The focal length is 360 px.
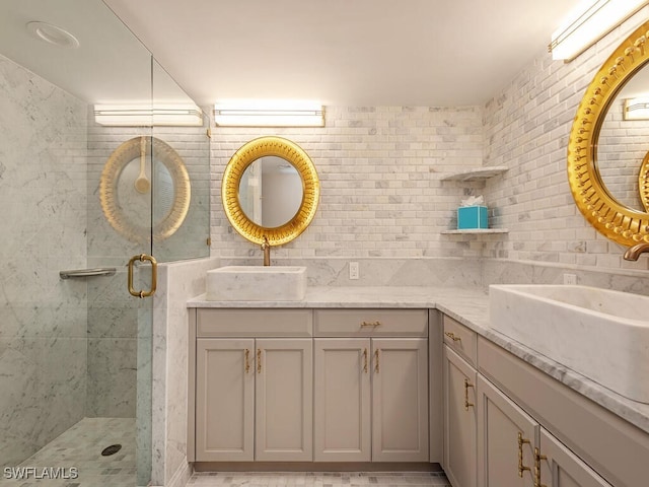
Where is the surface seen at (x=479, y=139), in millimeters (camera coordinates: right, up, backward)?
(1178, 792, -2711)

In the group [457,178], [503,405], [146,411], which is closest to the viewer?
[503,405]

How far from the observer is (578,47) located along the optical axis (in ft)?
5.40

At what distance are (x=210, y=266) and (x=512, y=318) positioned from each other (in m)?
1.90

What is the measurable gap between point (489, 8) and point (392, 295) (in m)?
1.58

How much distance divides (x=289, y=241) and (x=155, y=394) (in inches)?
51.8

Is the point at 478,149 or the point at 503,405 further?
the point at 478,149

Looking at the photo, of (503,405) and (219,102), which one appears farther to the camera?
(219,102)

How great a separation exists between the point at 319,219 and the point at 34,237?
176 cm

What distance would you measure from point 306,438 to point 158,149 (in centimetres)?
180

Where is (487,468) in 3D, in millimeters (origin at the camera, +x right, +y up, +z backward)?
(659, -909, -1440)

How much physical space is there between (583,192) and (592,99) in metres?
0.40

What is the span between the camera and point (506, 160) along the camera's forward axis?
7.75 ft

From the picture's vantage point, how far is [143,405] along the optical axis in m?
1.76

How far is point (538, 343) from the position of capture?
1125 mm

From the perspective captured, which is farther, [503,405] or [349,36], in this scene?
[349,36]

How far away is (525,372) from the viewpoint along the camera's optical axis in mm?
1161

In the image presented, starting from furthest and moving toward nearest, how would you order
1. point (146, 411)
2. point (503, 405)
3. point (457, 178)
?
point (457, 178) → point (146, 411) → point (503, 405)

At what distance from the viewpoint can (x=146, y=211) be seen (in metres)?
1.79

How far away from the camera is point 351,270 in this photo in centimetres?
268

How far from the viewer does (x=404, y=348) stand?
201cm

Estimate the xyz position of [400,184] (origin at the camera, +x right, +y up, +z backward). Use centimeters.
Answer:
(57, 45, -270)

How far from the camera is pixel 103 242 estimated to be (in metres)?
1.55
